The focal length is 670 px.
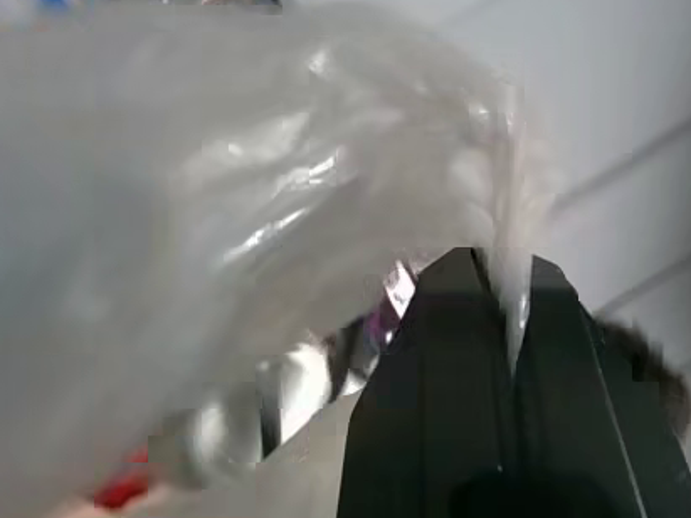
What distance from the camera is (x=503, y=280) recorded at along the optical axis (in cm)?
7.8

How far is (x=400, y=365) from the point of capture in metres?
0.071

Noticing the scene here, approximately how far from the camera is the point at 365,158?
0.349 ft

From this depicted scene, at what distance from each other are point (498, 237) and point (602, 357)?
0.059ft

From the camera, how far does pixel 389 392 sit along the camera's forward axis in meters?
0.069

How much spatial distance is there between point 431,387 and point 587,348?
0.018 meters

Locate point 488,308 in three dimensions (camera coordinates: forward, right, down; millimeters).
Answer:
(76, 17, 6)

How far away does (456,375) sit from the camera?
0.068 m

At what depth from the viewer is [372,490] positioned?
6.2 cm

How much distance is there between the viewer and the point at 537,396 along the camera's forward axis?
6.5cm

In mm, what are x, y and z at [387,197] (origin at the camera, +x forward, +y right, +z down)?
(104, 7, -10)

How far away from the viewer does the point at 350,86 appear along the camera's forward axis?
10.9cm

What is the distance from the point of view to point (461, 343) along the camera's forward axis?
7.1 centimetres

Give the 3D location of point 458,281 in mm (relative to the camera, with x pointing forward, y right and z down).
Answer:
(79, 14, 3)
